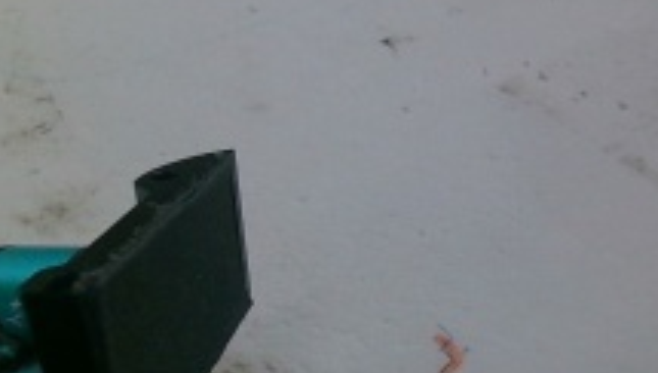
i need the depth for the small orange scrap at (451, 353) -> 14.6 centimetres
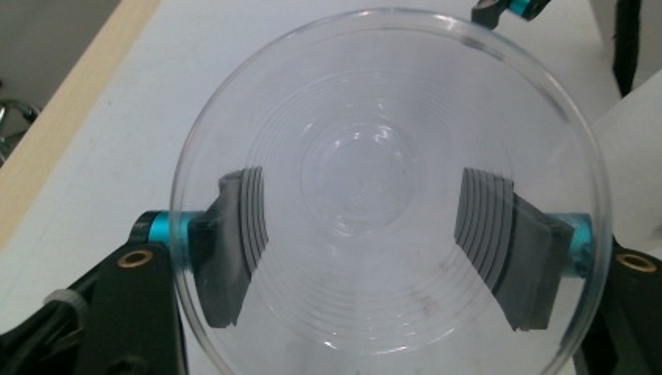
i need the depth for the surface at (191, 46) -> 36.7 centimetres
